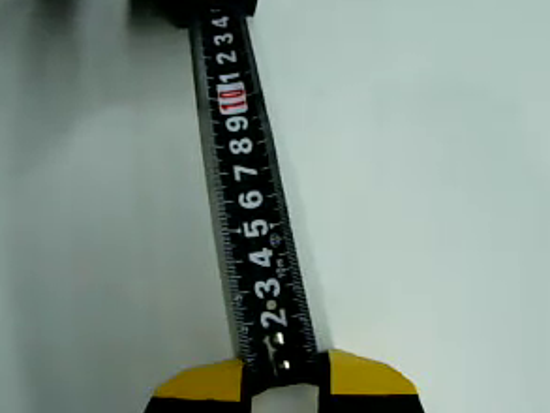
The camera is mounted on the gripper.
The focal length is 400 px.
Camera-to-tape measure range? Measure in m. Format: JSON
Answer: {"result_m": 0.114}
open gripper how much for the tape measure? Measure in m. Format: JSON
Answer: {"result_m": 0.022}
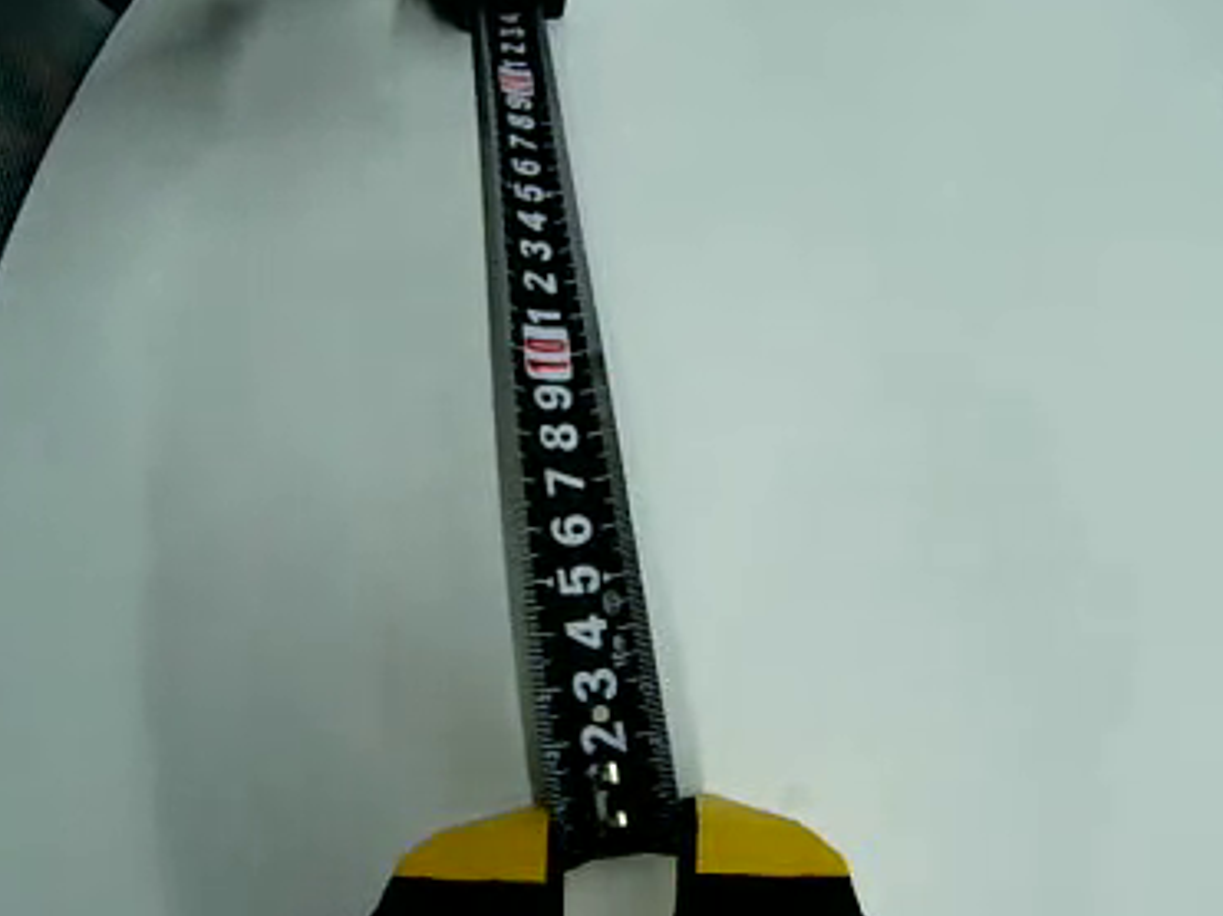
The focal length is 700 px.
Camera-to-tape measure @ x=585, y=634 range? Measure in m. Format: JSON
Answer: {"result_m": 0.116}
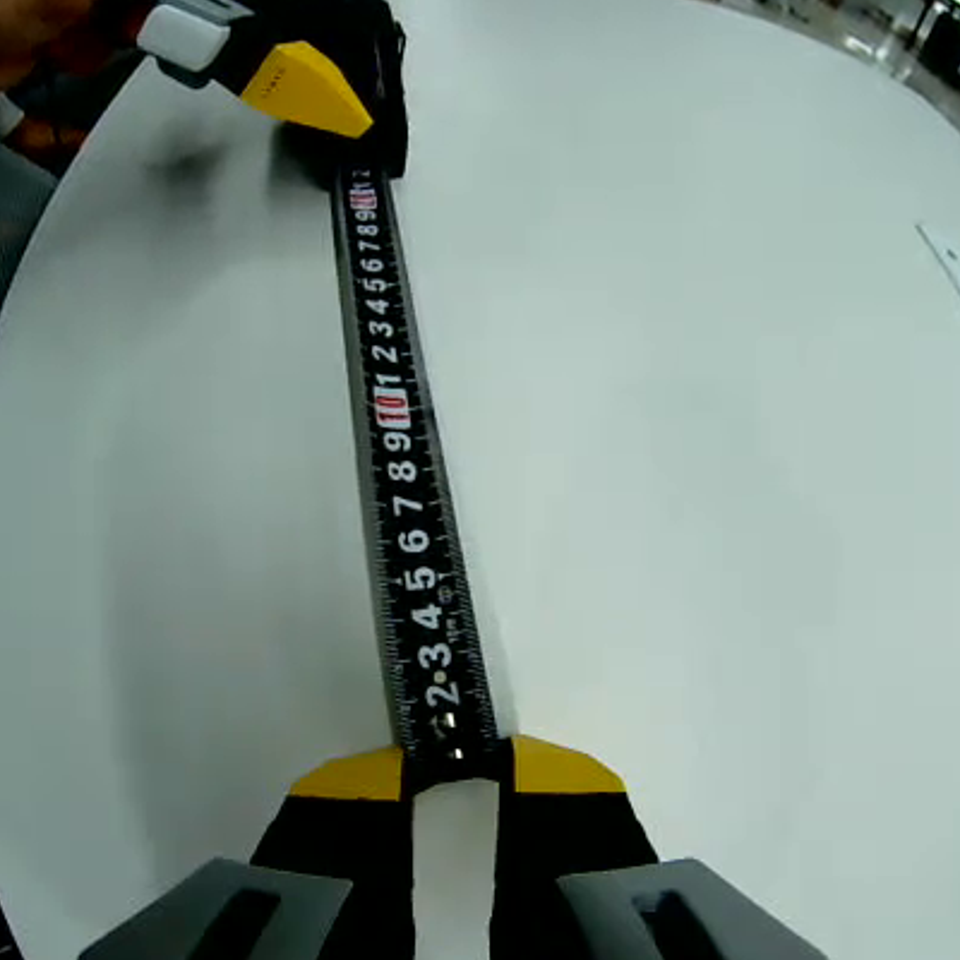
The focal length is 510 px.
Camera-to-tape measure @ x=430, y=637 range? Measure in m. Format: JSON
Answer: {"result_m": 0.111}
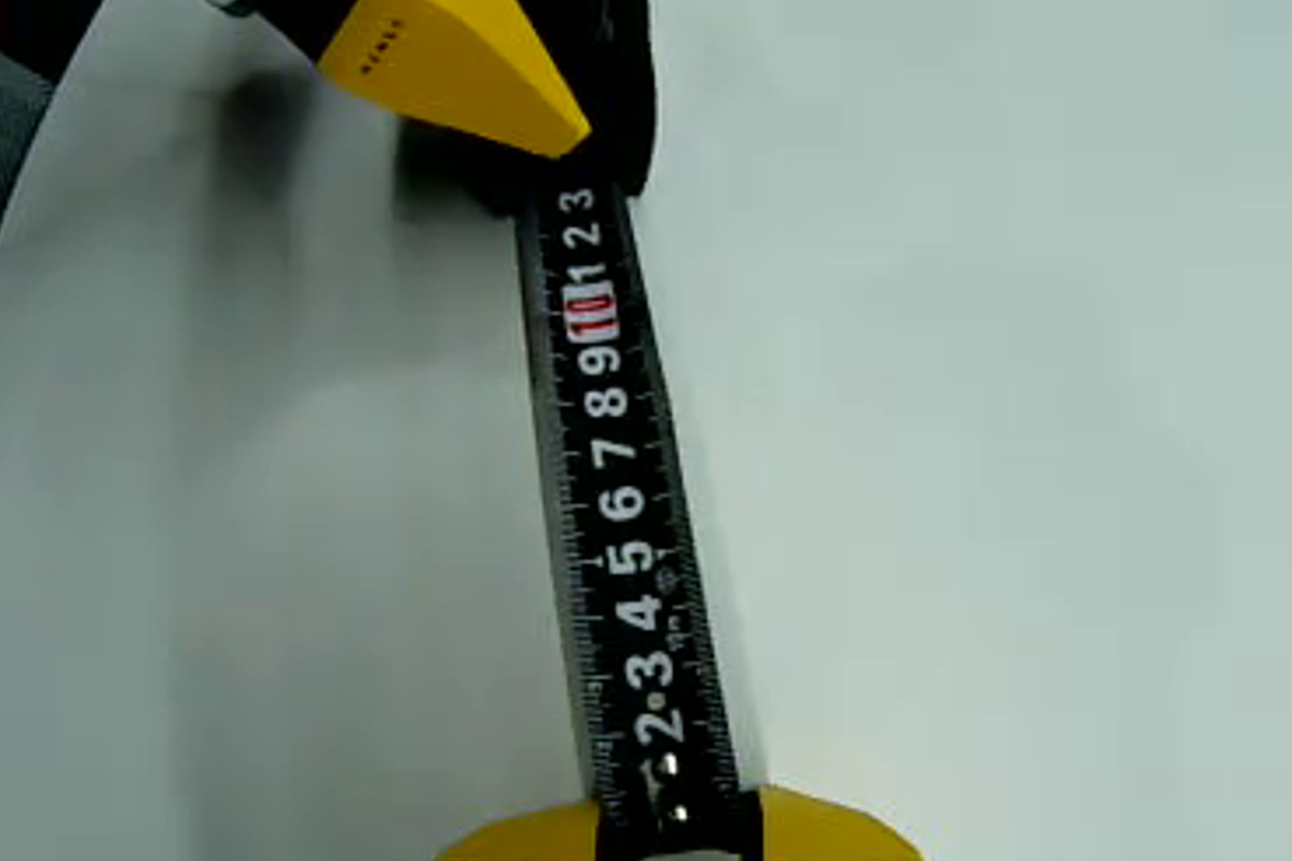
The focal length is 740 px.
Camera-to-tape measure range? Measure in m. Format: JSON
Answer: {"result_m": 0.114}
